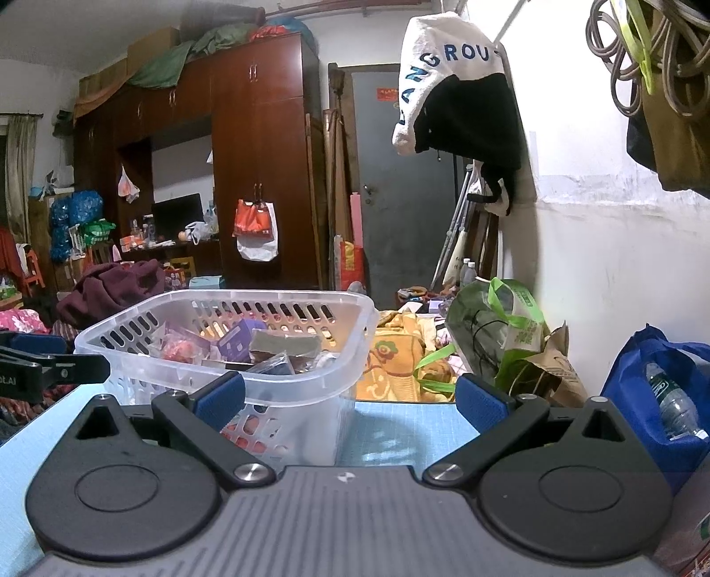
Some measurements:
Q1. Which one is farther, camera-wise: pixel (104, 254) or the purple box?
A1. Pixel (104, 254) is the farther one.

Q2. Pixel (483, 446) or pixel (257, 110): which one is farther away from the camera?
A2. I'd go with pixel (257, 110).

